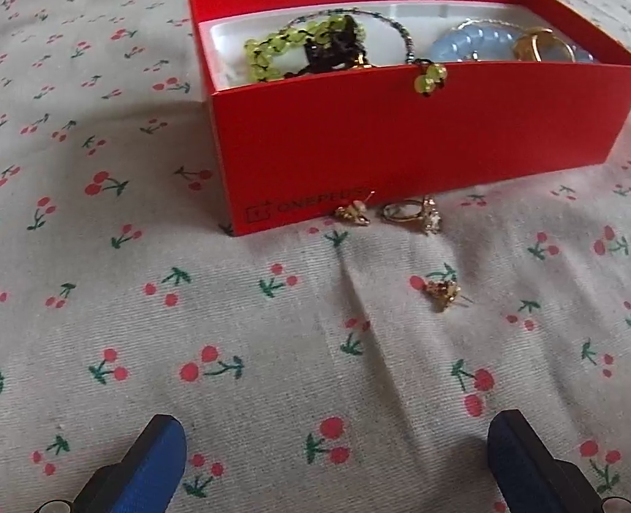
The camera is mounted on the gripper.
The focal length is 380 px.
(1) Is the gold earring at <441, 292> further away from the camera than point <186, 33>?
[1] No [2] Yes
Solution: 1
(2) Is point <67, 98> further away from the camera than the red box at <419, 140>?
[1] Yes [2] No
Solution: 1
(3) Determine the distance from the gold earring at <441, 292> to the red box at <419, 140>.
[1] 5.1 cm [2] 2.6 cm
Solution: 1
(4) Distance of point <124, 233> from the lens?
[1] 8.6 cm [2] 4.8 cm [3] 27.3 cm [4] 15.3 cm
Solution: 4
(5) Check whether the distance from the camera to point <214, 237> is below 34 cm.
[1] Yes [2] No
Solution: 1
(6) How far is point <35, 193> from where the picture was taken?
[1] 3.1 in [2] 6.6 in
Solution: 2
